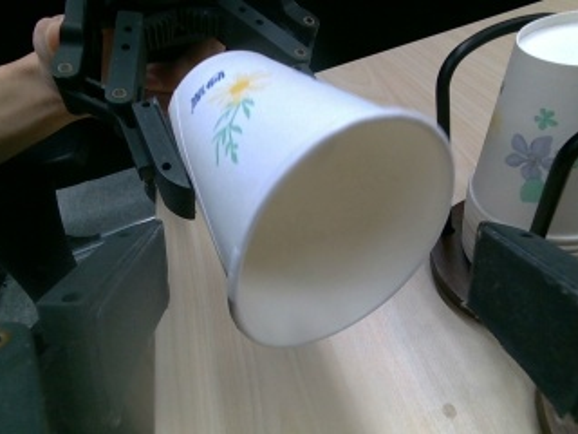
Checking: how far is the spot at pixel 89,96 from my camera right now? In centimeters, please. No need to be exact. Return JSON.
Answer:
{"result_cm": 15}
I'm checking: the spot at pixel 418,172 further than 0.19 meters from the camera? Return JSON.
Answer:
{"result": false}
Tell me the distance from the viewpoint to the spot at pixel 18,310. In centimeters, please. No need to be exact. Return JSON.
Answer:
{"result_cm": 127}
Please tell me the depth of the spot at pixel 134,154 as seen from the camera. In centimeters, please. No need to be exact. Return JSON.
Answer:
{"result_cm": 13}
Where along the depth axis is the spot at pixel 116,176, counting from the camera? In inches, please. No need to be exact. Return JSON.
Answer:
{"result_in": 71}
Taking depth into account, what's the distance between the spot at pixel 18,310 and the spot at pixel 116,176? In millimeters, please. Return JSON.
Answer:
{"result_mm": 727}
